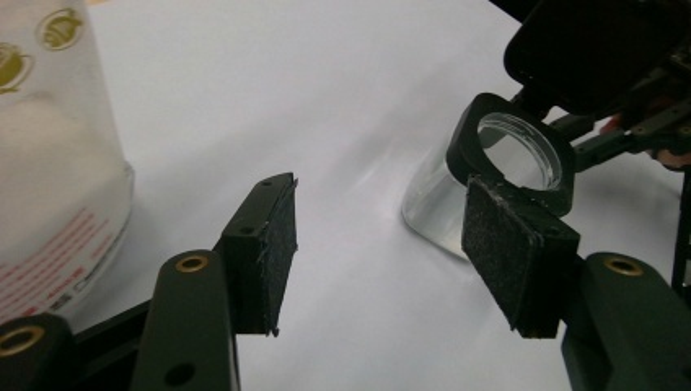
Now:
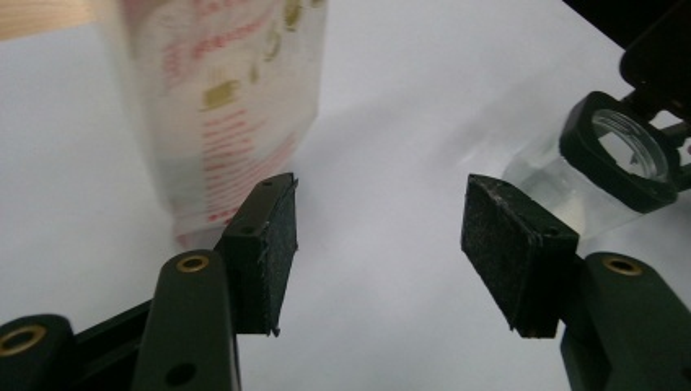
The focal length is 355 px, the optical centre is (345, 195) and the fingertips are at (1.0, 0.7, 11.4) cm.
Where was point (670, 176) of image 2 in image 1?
[564, 182]
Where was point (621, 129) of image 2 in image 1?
[516, 131]
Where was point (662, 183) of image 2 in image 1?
[556, 192]
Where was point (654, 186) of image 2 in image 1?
[546, 198]
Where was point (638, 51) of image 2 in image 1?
[518, 45]
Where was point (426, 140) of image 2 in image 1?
[318, 162]
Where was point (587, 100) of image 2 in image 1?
[472, 105]
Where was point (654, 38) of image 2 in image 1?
[531, 30]
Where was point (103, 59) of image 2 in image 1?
out of view
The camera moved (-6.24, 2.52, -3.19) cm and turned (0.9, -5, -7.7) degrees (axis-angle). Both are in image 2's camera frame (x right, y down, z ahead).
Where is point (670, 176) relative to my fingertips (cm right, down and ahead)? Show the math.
Match in image 1: (564, 182)
Lens distortion: small
Without the rotation = (564, 182) rotated by (-0.9, 5, 7.7) degrees = (609, 220)
Shift in x = 609 − 670 = -61 px
Pixels from centre = 609 − 345 = 264 px
Depth = (focal length × move right − pixels from centre × move ahead) ÷ shift = (355 × (-6.24) − 264 × (-3.19)) ÷ (-61) = (-2215.2 − (-842.16)) ÷ (-61) = -1373.04 ÷ (-61) = 22.5 cm
Right of the camera ≈ 20.8 cm
Down from the camera ≈ -1.2 cm
From the fingertips = (right, down, depth) − fingertips = (20.8, -1.2, 22.5) − (1.0, 0.7, 11.4) = (19.8, -1.9, 11.1) cm
Between the fingers? no
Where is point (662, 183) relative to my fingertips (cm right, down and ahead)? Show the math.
Match in image 1: (556, 192)
Lens distortion: small
Without the rotation = (556, 192) rotated by (-0.9, 5, 7.7) degrees = (598, 230)
Shift in x = 598 − 662 = -64 px
Pixels from centre = 598 − 345 = 253 px
Depth = (focal length × move right − pixels from centre × move ahead) ÷ shift = (355 × (-6.24) − 253 × (-3.19)) ÷ (-64) = (-2215.2 − (-807.07)) ÷ (-64) = -1408.13 ÷ (-64) = 22.0 cm
Right of the camera ≈ 19.9 cm
Down from the camera ≈ -0.8 cm
From the fingertips = (right, down, depth) − fingertips = (19.9, -0.8, 22.0) − (1.0, 0.7, 11.4) = (18.9, -1.5, 10.6) cm
Between the fingers? no
